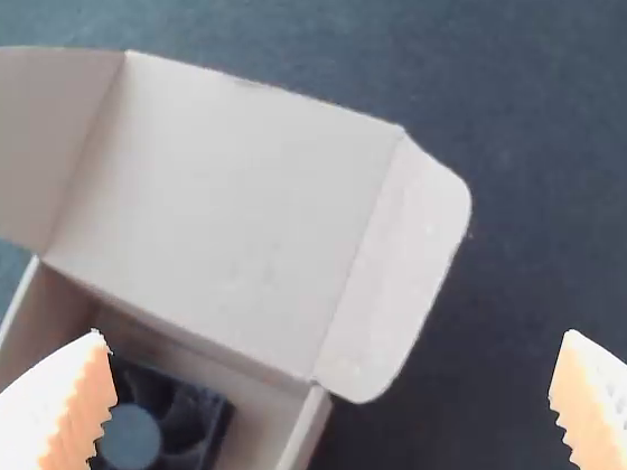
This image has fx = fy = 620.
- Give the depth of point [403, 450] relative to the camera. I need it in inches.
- Maybe 13.8 inches.
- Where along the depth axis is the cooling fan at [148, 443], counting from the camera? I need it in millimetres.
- Somewhere near 321 millimetres.
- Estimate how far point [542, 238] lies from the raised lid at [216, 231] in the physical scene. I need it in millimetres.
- It comes to 227 millimetres.
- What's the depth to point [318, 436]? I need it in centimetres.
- Estimated at 34.1 centimetres.
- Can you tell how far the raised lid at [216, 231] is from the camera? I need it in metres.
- The camera is 0.297 metres from the raised lid at [216, 231].
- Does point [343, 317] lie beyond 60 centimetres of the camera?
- No.
